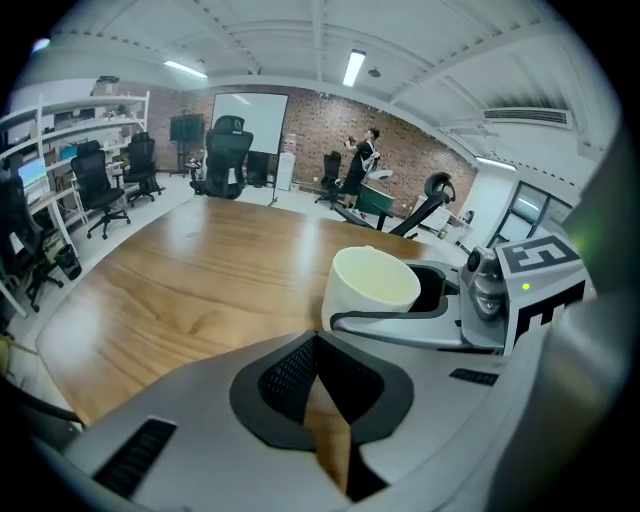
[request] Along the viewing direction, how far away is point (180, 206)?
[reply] 34.7 cm
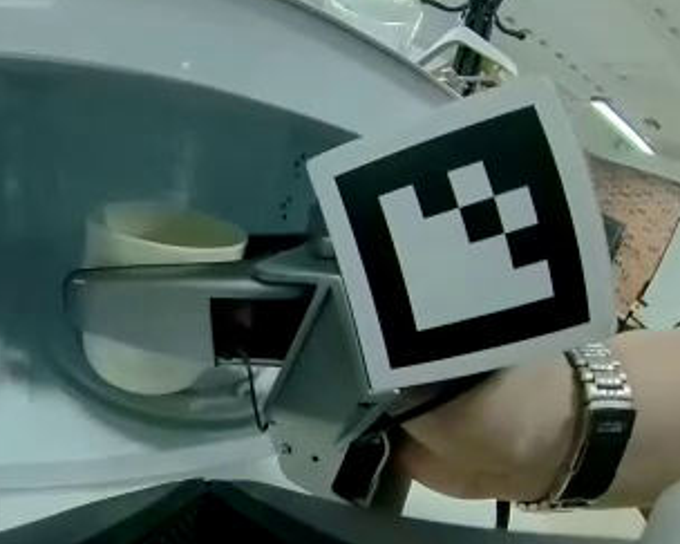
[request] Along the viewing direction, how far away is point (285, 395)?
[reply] 11.7 cm
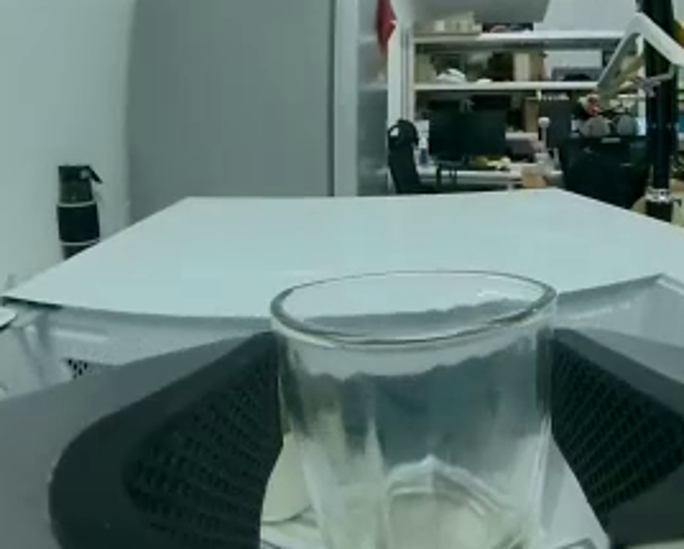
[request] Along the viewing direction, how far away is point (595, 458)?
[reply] 7.2 cm
